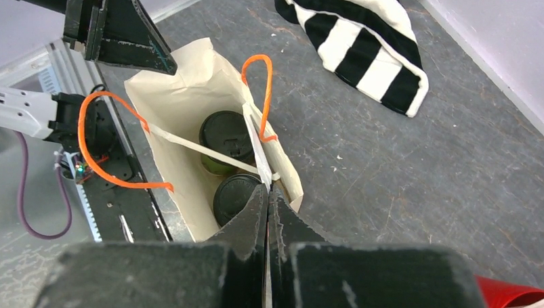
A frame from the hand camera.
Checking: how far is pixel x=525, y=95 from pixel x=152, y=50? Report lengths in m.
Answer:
0.671
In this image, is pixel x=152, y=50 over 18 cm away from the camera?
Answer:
Yes.
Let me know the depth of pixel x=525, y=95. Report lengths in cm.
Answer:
56.7
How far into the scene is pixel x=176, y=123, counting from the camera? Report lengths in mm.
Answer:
426
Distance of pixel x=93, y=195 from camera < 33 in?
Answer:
Yes.
